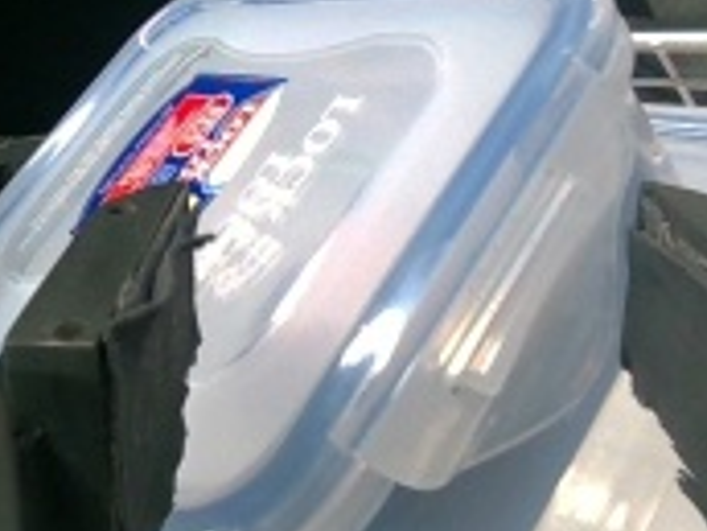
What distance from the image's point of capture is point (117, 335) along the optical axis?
73mm

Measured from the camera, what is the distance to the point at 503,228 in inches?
4.47

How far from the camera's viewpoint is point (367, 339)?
0.351ft

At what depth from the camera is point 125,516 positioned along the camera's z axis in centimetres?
7.6

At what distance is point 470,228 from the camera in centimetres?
11.1

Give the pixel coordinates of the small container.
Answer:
(371, 244)
